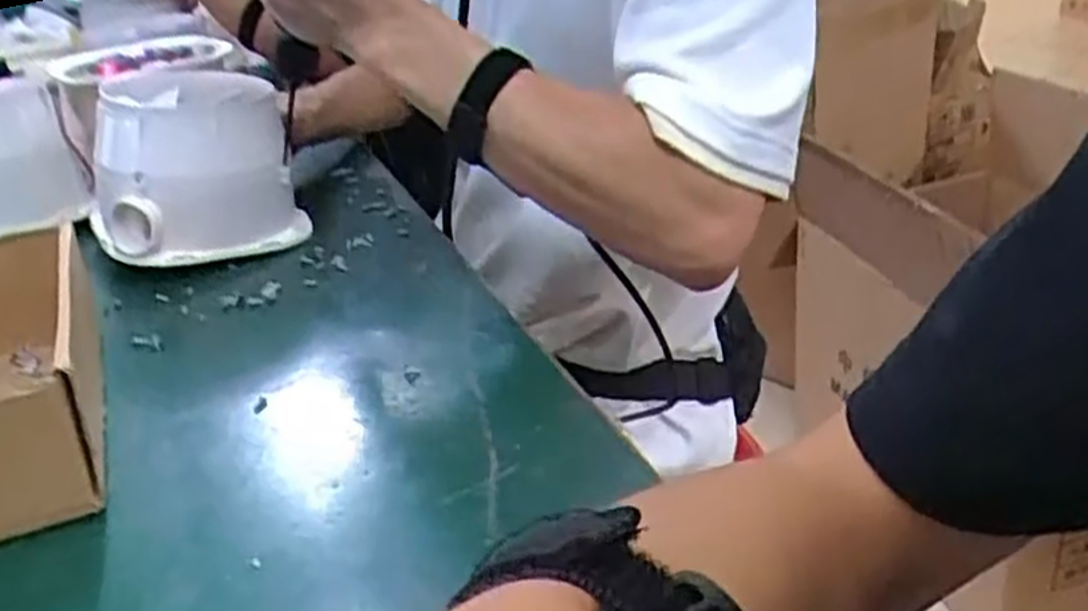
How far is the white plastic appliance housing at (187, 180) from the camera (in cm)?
66.6
